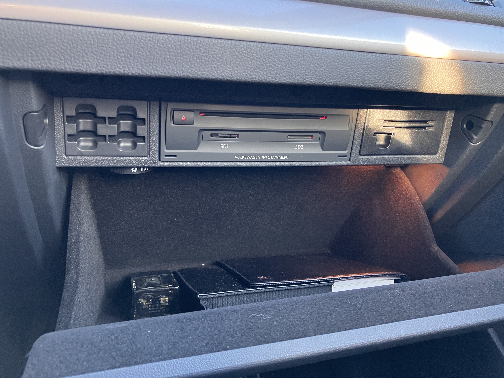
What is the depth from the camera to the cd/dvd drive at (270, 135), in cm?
42.6
